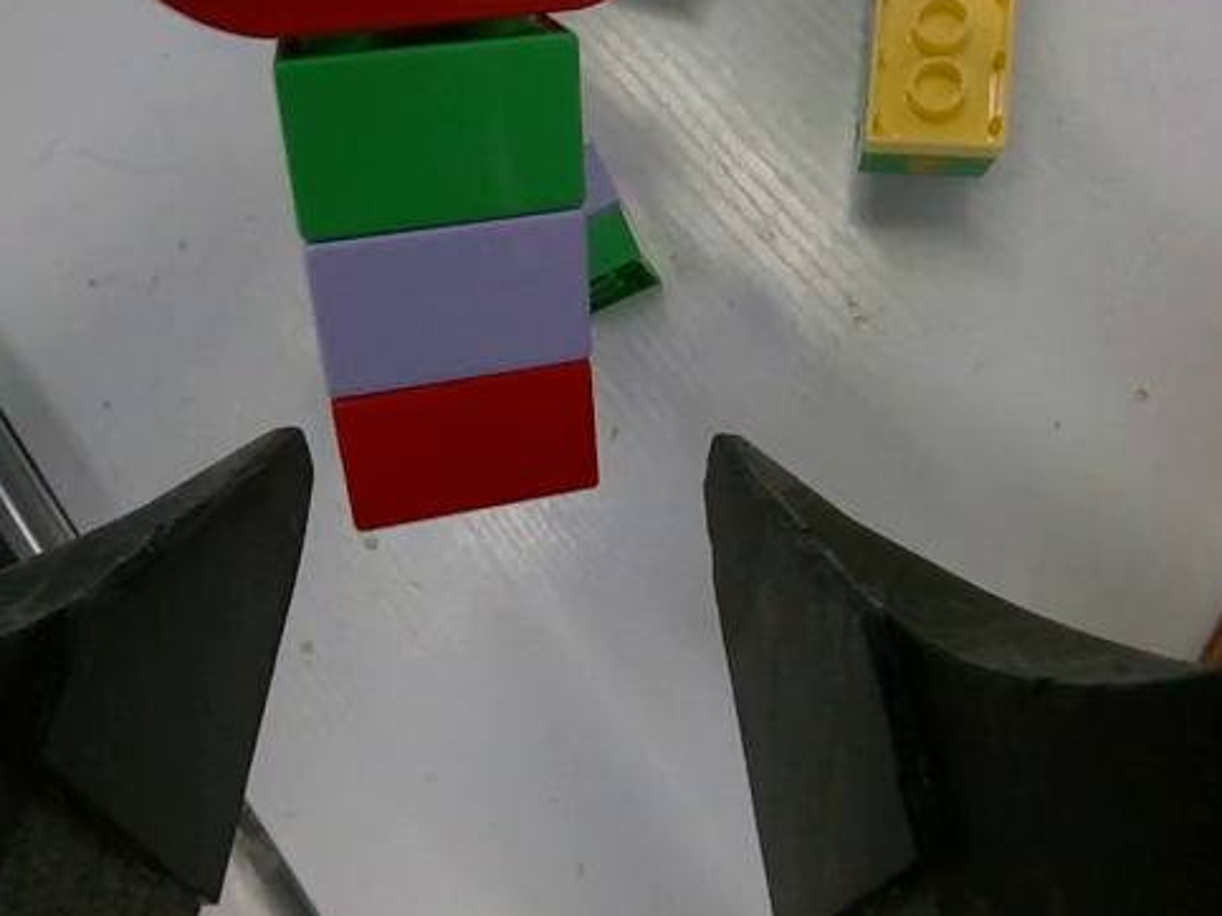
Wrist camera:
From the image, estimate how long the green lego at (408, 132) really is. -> Looks like 0.031 m.
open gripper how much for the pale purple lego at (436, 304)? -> I'd put it at 0.018 m.
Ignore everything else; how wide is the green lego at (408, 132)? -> Looks like 0.019 m.
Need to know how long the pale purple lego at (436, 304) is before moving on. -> That's around 0.031 m.
